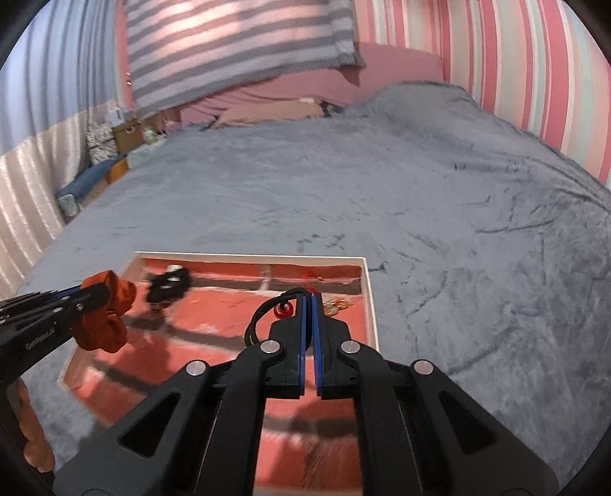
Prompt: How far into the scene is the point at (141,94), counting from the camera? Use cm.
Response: 123.7 cm from the camera.

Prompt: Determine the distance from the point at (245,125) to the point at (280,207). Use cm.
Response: Somewhere around 95.3 cm.

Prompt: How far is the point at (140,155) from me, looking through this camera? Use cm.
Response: 138.1 cm from the camera.

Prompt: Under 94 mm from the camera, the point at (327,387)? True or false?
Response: True

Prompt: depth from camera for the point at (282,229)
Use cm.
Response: Maybe 37.1 cm.

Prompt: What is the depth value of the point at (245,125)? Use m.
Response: The camera is 1.138 m from the point at (245,125).

